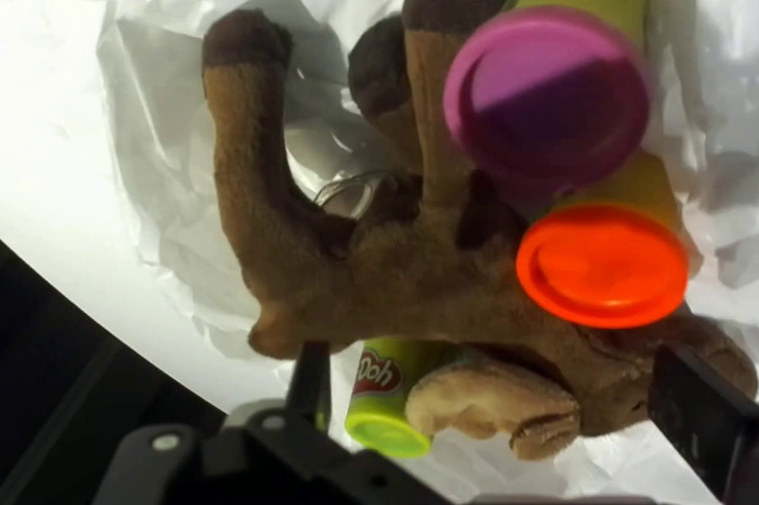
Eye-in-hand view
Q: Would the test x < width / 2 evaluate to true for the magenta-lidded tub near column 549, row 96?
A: No
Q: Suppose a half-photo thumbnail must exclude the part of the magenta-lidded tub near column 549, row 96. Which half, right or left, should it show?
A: Left
